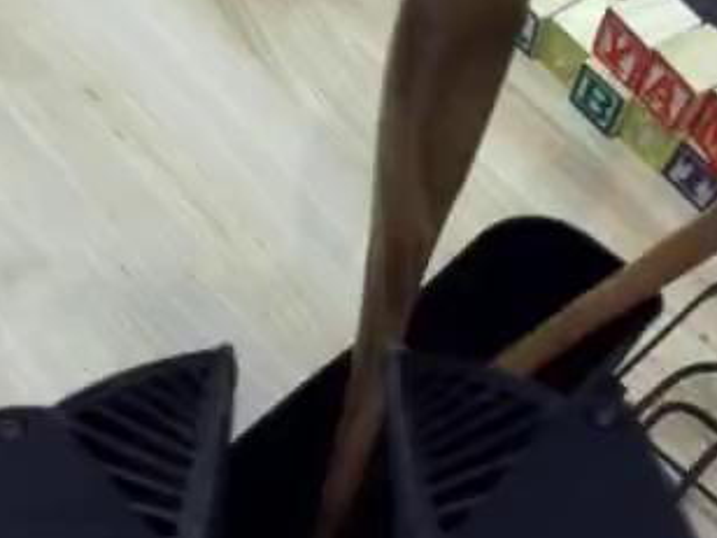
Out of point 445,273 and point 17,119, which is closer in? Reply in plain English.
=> I'd say point 445,273.
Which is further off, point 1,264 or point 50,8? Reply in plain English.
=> My answer is point 50,8.
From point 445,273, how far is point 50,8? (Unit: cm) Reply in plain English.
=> Approximately 32.3 cm.
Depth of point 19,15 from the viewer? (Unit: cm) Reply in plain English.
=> 46.4 cm from the camera.
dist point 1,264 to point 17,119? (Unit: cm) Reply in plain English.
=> It comes to 8.5 cm.
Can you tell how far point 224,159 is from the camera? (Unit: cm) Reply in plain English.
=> 42.4 cm from the camera.
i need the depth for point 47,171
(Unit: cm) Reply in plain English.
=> 41.7 cm from the camera.
